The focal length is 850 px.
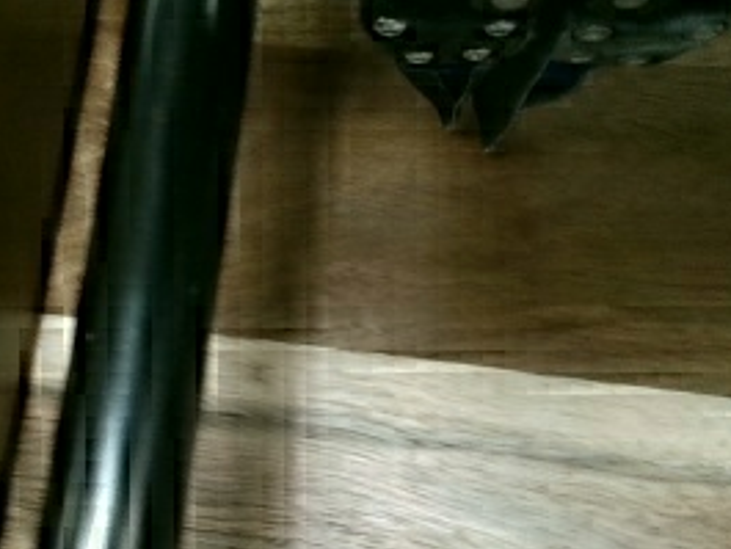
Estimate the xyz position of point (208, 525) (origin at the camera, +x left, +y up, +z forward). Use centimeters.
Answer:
(3.5, -5.5, 18.6)

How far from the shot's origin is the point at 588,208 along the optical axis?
0.19 meters

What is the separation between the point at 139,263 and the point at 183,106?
2.7 centimetres

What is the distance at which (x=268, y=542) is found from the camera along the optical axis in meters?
0.18

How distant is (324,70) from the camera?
0.21m

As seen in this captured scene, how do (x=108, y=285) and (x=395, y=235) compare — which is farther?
(x=395, y=235)

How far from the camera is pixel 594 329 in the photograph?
0.19 metres

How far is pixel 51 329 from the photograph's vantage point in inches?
7.84

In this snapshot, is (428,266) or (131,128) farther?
(428,266)

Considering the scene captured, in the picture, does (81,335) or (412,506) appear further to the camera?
(412,506)

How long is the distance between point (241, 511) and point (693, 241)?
0.373 ft

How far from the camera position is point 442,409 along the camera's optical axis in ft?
0.61

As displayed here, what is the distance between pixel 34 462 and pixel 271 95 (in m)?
0.10

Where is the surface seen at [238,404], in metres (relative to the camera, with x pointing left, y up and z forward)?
(0.029, -0.029, 0.191)

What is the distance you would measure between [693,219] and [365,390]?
3.13 inches

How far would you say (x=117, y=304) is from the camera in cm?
13.1

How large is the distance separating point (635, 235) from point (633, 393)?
3.4cm

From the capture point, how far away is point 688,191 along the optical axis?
190mm

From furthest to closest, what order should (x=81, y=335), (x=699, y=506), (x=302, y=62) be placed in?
(x=302, y=62), (x=699, y=506), (x=81, y=335)

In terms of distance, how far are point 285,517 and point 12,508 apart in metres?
0.06

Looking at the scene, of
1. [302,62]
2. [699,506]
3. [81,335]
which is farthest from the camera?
[302,62]

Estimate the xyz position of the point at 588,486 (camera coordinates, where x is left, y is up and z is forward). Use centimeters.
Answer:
(-4.6, -4.4, 17.9)

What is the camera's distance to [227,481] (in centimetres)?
18.8
